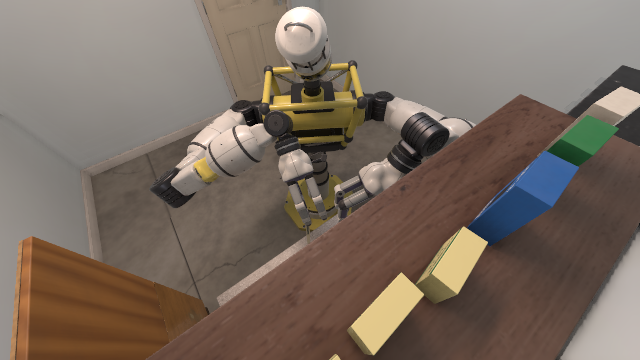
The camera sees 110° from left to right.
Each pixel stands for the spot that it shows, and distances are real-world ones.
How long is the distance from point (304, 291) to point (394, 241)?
0.419 ft

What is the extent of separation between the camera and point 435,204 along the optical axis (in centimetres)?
32.4

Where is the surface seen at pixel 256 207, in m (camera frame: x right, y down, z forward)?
(-0.550, 0.238, 1.977)

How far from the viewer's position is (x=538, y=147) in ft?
1.255

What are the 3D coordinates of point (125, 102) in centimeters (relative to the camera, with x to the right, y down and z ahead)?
(-172.8, -68.8, 202.9)

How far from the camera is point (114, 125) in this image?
209.1 centimetres

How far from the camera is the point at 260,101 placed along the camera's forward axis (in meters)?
1.117

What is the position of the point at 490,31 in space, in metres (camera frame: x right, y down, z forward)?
(1.049, -0.914, 1.406)

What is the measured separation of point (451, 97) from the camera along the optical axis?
1.809m

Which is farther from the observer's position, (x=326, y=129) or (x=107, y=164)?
(x=107, y=164)

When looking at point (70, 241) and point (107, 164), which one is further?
point (107, 164)

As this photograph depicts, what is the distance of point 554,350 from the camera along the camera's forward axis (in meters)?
0.224

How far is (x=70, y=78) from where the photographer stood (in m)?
1.731

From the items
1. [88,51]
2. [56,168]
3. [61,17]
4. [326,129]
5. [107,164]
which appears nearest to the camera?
[326,129]

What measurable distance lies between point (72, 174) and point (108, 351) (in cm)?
248.1

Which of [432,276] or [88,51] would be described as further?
[88,51]

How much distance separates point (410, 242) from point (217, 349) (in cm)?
24.6

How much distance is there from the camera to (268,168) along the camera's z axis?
7.329ft

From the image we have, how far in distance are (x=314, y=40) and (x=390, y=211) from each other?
24.80 inches

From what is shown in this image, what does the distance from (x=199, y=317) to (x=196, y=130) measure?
7.547ft

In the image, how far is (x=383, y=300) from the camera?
20.5 cm

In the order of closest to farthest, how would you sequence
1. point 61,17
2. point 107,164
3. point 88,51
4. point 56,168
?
point 61,17
point 88,51
point 56,168
point 107,164

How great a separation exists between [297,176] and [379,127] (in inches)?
80.51
